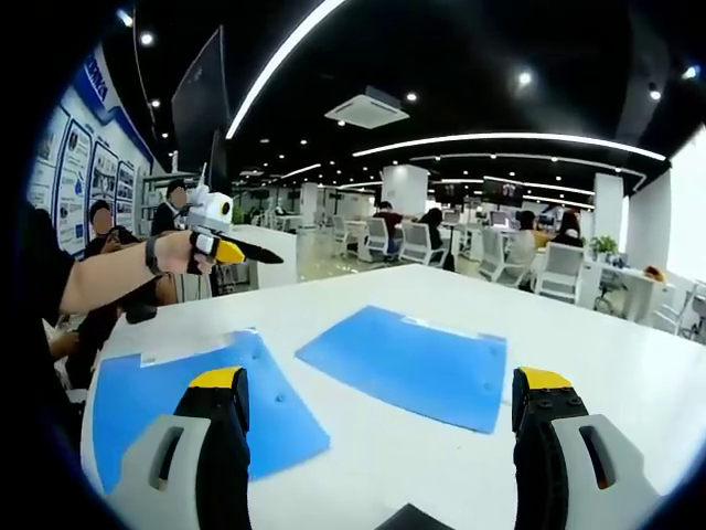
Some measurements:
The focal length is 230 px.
Which one is more in the foreground, the point at (565,320) or the point at (462,116)?
the point at (565,320)
Give the depth of the point at (479,126) relative to the camera.
It's roughly 3.44 metres from the lens.
Which is further into the scene, the point at (350,186) or the point at (305,307)?
The point at (350,186) is the more distant one.
